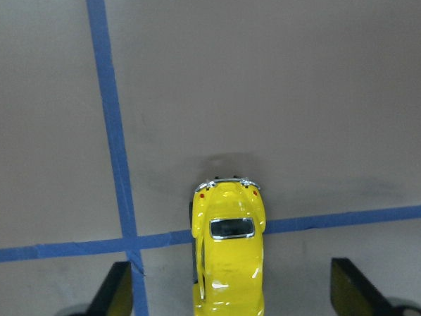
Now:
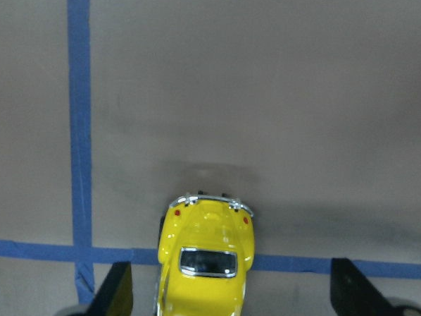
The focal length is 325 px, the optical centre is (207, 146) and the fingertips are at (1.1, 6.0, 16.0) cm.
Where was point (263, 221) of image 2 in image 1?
[269, 192]
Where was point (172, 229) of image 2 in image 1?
[200, 209]
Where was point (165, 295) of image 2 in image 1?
[203, 260]
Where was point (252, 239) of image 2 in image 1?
[262, 207]
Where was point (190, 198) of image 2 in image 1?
[210, 183]
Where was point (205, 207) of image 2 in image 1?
[223, 187]
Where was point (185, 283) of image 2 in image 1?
[217, 246]
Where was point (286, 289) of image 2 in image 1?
[295, 245]
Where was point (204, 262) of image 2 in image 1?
[228, 228]
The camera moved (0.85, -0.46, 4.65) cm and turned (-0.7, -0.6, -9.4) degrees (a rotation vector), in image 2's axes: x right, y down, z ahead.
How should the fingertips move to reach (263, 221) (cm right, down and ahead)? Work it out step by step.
Match in image 1: (269, 192)
Lens distortion: small
Without the rotation = (269, 192) rotated by (0.7, 0.6, 9.4) degrees = (264, 198)
Shift in y = 198 - 221 = -23 px
Pixels from centre = 198 - 146 = 52 px
Depth = (focal length * move down - pixels from centre * move ahead) / shift = (325 * (-0.46) - 52 * 4.65) / (-23) = (-149.5 - 241.8) / (-23) = -391.3 / (-23) = 17.0 cm
Right of the camera = (x - centre x) * depth / focal length = (263 - 207) * 17.0 / 325 = 2.9 cm
Down from the camera = (y - centre y) * depth / focal length = (221 - 146) * 17.0 / 325 = 3.9 cm
From the fingertips = (right, down, depth) - fingertips = (2.9, 3.9, 17.0) - (1.1, 6.0, 16.0) = (1.8, -2.1, 1.0) cm
Would closing now pinch that exact spot? no
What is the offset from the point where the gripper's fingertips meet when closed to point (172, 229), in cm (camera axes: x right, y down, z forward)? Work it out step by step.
Match in image 1: (200, 209)
Lens distortion: small
Without the rotation = (200, 209) rotated by (0.7, 0.6, 9.4) degrees = (194, 203)
Shift in y = 203 - 229 = -26 px
Pixels from centre = 203 - 146 = 57 px
Depth = (focal length * move down - pixels from centre * move ahead) / shift = (325 * (-0.46) - 57 * 4.65) / (-26) = (-149.5 - 265.05) / (-26) = -414.55 / (-26) = 15.9 cm
Right of the camera = (x - centre x) * depth / focal length = (172 - 207) * 15.9 / 325 = -1.7 cm
Down from the camera = (y - centre y) * depth / focal length = (229 - 146) * 15.9 / 325 = 4.1 cm
From the fingertips = (right, down, depth) - fingertips = (-1.7, 4.1, 15.9) - (1.1, 6.0, 16.0) = (-2.8, -1.9, -0.1) cm
Would closing now pinch that exact spot? no
